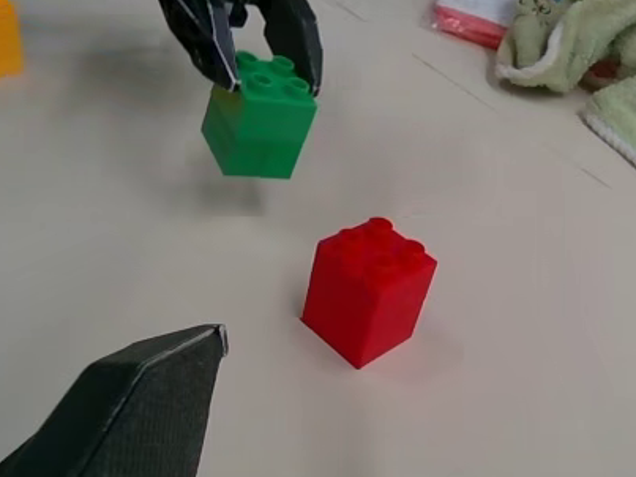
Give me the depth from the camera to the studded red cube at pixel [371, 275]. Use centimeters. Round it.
21
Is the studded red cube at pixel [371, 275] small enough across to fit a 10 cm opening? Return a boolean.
True
